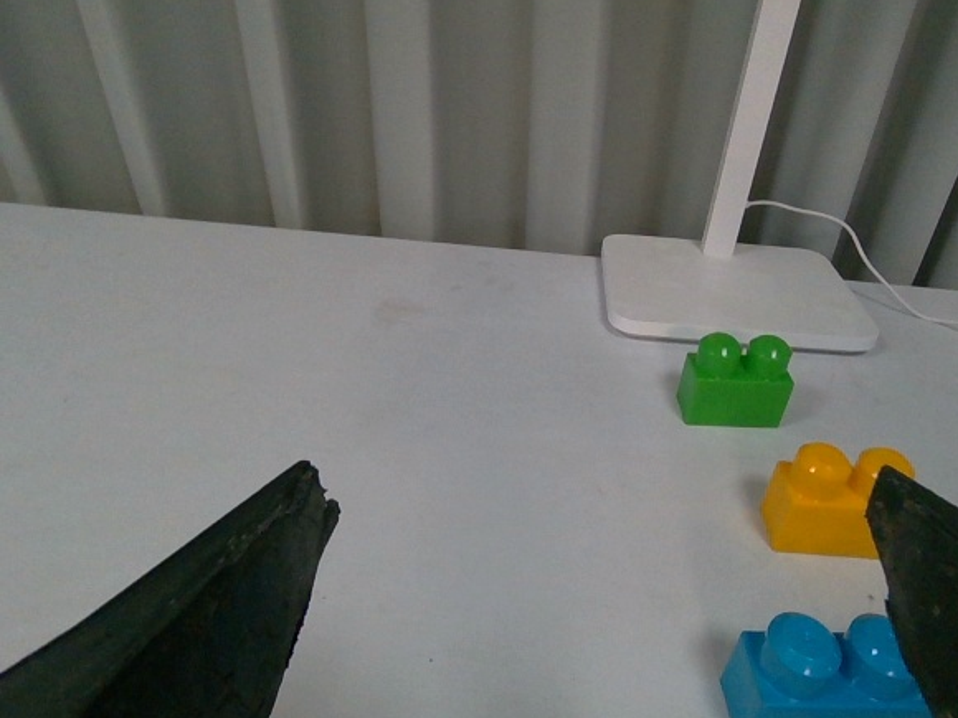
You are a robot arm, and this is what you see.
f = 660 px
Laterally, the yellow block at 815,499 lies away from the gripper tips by 13.6 cm to the right.
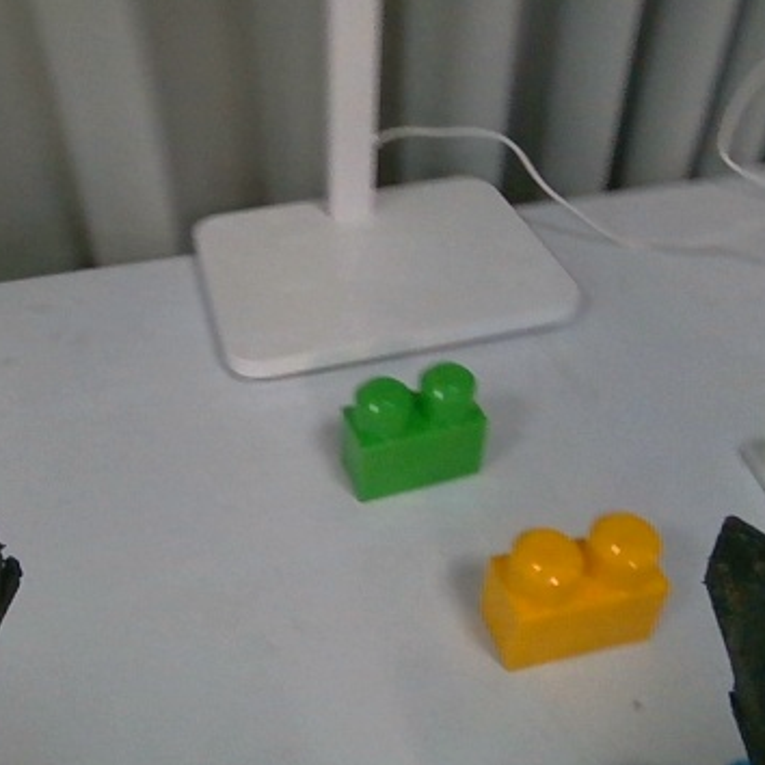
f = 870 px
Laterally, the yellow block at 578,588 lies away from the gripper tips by 11.0 cm to the right.
